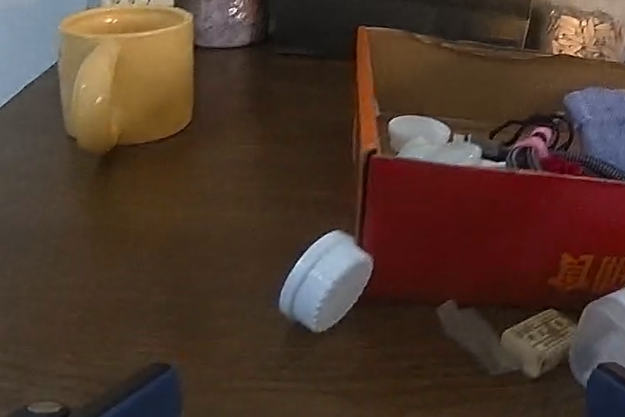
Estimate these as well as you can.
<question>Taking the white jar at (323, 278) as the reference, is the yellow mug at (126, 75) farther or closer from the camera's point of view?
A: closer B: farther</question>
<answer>B: farther</answer>
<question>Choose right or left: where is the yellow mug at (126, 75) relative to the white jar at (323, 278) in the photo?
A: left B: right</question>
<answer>A: left</answer>
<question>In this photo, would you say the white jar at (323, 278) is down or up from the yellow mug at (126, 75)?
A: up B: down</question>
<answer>B: down</answer>
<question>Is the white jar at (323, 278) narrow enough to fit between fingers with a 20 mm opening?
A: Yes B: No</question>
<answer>B: No</answer>
